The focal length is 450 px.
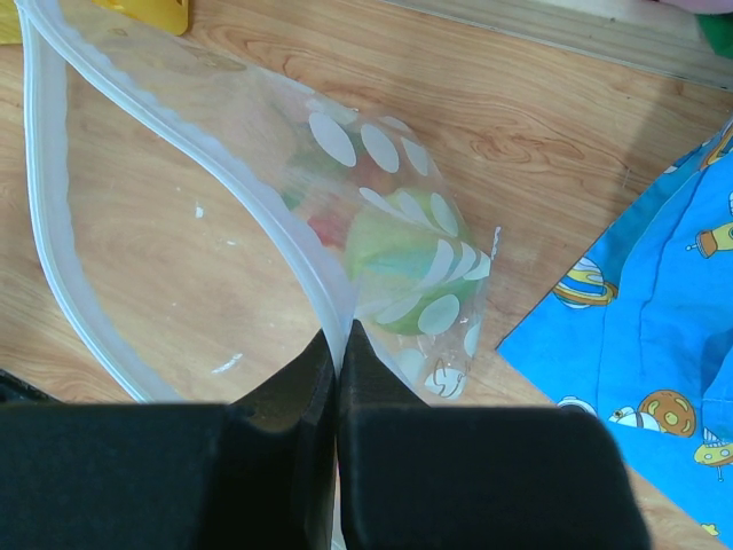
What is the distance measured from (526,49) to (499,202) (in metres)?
0.12

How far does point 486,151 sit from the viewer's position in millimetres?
341

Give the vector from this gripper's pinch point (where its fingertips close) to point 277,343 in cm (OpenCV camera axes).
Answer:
(-6.7, 4.1, 23.3)

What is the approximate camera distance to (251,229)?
1.254ft

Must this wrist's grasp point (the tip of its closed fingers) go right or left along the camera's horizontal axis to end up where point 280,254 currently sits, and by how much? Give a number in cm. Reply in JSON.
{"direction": "left", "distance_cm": 6.4}

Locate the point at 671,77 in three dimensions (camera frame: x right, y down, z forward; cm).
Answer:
(21.9, -13.8, 31.3)

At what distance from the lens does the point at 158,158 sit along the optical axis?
0.40 m

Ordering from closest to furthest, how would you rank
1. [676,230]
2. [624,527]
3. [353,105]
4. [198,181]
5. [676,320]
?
[624,527]
[676,230]
[676,320]
[353,105]
[198,181]

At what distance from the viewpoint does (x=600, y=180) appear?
32.6 centimetres

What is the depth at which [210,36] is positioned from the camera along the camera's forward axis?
382 mm

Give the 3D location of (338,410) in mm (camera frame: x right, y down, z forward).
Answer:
(-4, 24, 76)

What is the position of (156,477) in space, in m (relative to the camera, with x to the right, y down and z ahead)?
(-0.014, 0.014, 0.030)

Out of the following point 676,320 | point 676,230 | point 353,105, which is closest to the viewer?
point 676,230

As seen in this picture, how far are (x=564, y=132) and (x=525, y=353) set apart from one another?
0.17 meters

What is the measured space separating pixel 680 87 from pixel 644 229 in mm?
104

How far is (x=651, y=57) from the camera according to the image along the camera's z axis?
29.9cm

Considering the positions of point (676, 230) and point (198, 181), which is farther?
point (198, 181)

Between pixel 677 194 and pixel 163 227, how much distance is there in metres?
0.39

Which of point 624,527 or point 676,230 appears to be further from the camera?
point 676,230

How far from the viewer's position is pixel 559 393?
0.34 metres

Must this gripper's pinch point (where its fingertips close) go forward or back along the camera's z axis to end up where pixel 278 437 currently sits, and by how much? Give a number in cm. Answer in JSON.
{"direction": "back", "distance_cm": 10.6}

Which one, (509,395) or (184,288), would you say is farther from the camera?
(184,288)

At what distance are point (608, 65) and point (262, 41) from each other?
27.2cm

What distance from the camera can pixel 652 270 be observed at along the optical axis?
11.44 inches

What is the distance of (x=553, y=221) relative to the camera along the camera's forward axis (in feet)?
1.09

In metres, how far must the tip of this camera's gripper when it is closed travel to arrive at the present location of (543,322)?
0.24

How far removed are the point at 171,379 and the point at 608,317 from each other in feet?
1.21
